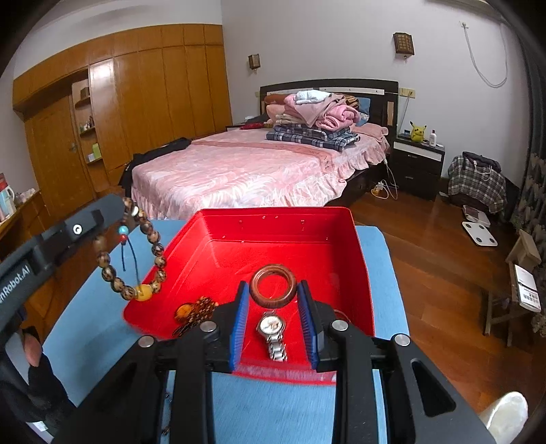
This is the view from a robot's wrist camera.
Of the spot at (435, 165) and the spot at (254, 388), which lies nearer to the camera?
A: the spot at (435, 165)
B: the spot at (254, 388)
B: the spot at (254, 388)
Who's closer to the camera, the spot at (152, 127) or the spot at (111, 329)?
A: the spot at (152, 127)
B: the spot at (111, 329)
B: the spot at (111, 329)
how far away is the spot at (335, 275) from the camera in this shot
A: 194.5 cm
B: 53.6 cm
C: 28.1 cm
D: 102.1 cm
C: 28.1 cm
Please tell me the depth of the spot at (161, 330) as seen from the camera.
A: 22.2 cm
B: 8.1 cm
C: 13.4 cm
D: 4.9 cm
A: 22.2 cm
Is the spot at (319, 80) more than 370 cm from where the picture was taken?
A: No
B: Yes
A: No
